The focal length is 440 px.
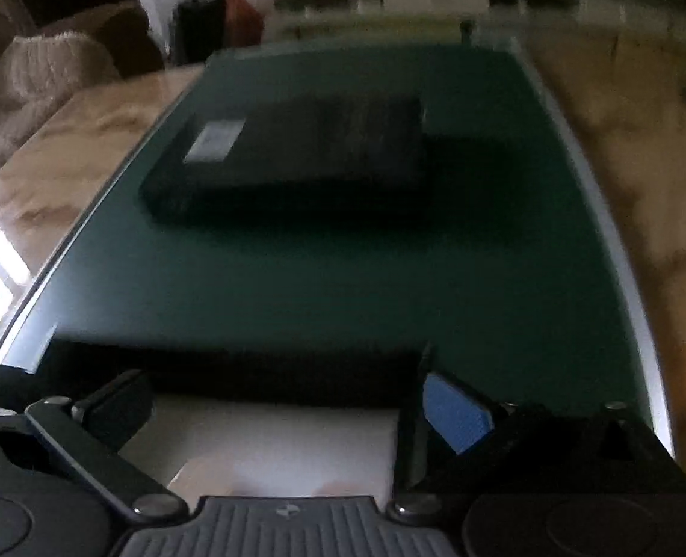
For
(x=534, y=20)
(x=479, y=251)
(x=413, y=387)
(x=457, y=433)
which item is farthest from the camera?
(x=534, y=20)

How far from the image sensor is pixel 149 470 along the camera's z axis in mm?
257

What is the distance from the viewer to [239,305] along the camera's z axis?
0.350 meters

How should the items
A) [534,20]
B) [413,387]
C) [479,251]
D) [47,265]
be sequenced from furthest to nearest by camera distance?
[534,20]
[47,265]
[479,251]
[413,387]

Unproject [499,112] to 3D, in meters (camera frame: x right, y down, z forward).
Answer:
(0.200, -0.204, 0.511)

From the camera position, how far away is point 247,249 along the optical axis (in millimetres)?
392

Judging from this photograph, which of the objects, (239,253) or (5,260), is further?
(5,260)

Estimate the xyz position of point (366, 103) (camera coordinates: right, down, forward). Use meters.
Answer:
(0.028, -0.185, 0.455)

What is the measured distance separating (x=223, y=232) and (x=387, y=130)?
0.184 m

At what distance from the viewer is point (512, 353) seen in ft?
0.971

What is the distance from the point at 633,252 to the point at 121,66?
1.561m

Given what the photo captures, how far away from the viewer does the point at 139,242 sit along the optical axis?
41.6 cm

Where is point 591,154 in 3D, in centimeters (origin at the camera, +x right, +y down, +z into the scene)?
(29.8, -14.2, 46.0)

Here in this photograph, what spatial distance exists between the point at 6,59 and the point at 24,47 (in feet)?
0.311

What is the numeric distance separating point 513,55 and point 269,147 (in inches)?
18.90

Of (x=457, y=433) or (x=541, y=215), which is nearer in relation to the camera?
(x=457, y=433)

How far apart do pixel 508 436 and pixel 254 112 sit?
46.3 centimetres

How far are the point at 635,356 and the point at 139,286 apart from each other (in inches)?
16.27

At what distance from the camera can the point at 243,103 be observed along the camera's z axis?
60.0cm

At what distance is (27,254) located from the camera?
17.64 inches

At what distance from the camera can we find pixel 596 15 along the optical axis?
4.865 ft

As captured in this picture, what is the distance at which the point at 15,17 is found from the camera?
170.2 cm

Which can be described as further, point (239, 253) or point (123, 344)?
point (239, 253)
